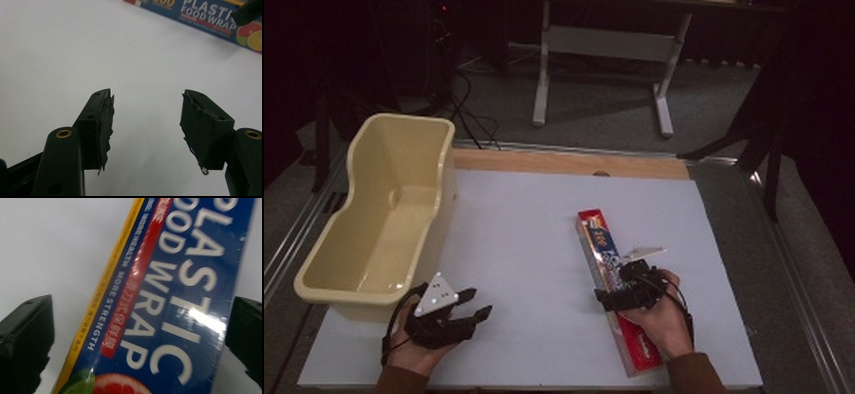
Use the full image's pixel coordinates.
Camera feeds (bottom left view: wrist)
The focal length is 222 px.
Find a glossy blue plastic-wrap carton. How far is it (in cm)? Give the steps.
Pixel: (187, 313)
Edges: (99, 283), (228, 319)
Size in the image = sqrt((228 - 99)^2 + (319 - 283)^2) = 134 px
Actual size: about 4.8 cm
Depth = focal length * actual size / size in the image = 222 * 4.8 / 134 = 8.0 cm
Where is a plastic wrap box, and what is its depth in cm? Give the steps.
Pixel: (177, 293)
Edges: (99, 283), (227, 319)
Size in the image = sqrt((227 - 99)^2 + (319 - 283)^2) = 133 px
Actual size: about 4.9 cm
Depth = focal length * actual size / size in the image = 222 * 4.9 / 133 = 8.2 cm
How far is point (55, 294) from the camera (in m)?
0.146
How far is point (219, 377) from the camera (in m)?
0.125
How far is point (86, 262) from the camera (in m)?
0.152
